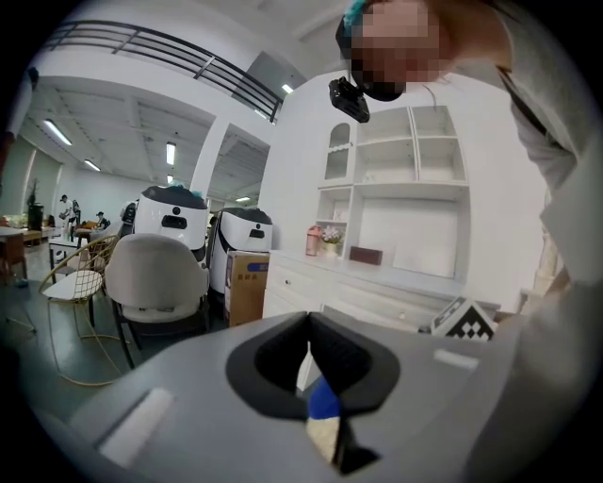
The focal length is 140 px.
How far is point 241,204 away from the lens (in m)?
5.470

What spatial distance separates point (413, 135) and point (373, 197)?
52.4 centimetres

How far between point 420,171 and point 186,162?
4.986 metres

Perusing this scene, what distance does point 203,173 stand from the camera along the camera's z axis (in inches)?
58.99

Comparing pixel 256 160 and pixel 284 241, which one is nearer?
pixel 284 241

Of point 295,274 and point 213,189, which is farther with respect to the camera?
point 213,189

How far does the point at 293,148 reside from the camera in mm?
1712

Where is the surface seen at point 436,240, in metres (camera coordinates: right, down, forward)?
(0.852, -0.004, 0.728)

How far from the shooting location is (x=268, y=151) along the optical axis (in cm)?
226.6

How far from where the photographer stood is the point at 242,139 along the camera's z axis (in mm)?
1954

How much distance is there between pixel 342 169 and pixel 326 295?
0.857 meters

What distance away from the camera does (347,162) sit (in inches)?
36.29

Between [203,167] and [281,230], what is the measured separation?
4.369 ft

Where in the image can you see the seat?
(324, 435)

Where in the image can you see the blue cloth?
(324,401)

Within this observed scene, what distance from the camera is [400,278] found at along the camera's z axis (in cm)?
48.4

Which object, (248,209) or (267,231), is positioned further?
(267,231)

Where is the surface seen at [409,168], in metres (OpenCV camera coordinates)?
(0.777, -0.541, 0.855)

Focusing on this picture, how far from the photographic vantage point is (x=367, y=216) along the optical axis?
1050 mm
